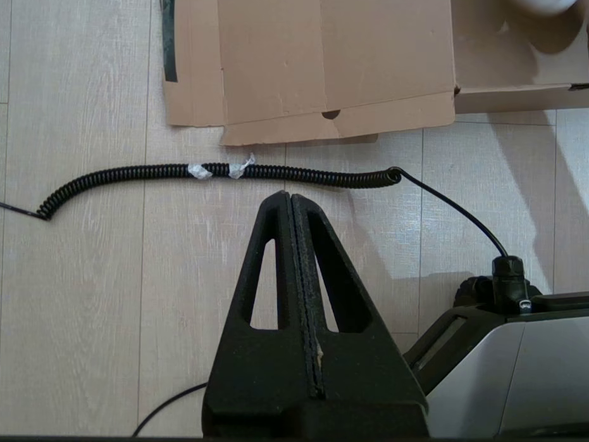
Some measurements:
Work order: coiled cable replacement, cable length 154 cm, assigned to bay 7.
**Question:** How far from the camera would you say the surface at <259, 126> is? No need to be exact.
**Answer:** That's 59 cm.

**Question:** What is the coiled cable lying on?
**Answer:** The coiled cable is lying on the light-coloured floor.

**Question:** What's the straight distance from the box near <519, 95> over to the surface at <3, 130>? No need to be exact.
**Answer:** Estimated: 72 cm.

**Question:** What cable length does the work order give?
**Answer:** The work order gives a cable length of 154 cm.

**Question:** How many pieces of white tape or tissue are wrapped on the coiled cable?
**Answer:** There are two white pieces on the coiled cable.

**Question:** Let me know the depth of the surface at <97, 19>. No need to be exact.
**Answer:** I'd say 59 cm.

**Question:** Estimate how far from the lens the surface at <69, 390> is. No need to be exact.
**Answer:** Roughly 58 cm.

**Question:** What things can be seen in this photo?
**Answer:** The photo shows a black gripper, a coiled black cable, brown cardboard, a black and silver machine part and a light wood-look floor.

